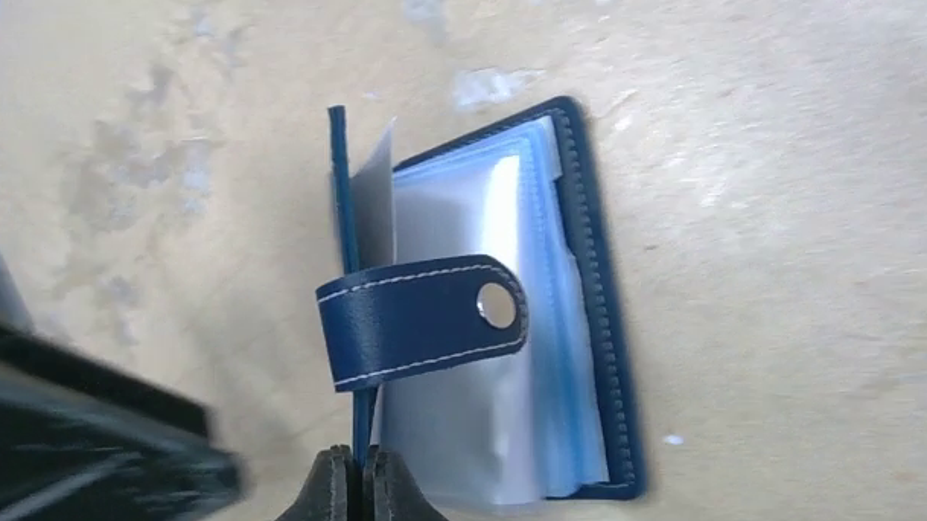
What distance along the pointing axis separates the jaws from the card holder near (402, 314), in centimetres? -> 1.1
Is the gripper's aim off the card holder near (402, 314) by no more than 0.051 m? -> yes
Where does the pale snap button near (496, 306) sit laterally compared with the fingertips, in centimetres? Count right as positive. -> 2.9
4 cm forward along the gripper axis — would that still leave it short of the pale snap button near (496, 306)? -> no
